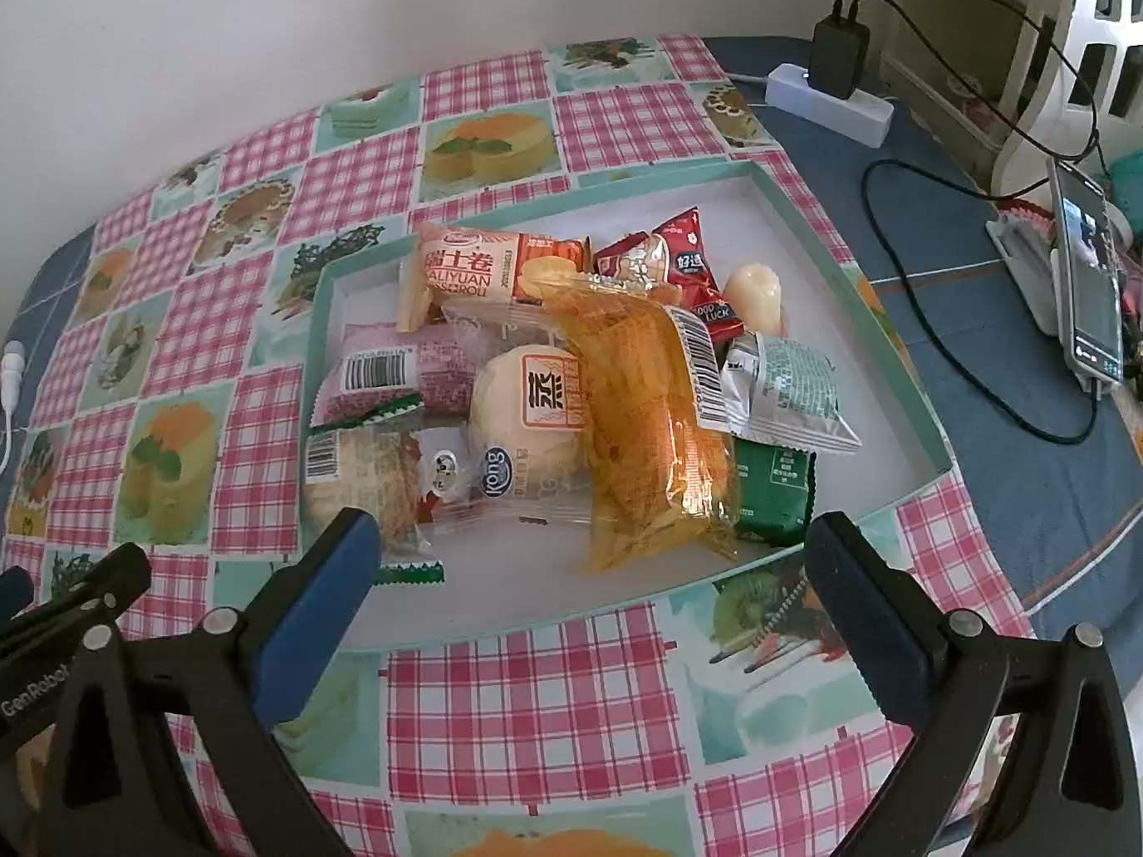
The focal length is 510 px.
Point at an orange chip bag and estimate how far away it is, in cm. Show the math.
Pixel: (650, 409)
Endpoints: (627, 295), (666, 549)
Apparent size = √((666 − 627)² + (549 − 295)²) = 257 px
Physical size ≈ 8.9 cm
Depth = focal length × physical size / apparent size = 510 × 8.9 / 257 = 17.7 cm
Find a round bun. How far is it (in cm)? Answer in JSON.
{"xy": [526, 418], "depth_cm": 18.4}
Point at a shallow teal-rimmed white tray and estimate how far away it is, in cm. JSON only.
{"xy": [848, 296], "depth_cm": 24.7}
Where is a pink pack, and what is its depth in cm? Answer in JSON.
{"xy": [405, 372], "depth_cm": 22.6}
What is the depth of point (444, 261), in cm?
22.6
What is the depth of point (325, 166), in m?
0.41
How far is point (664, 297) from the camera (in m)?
0.23
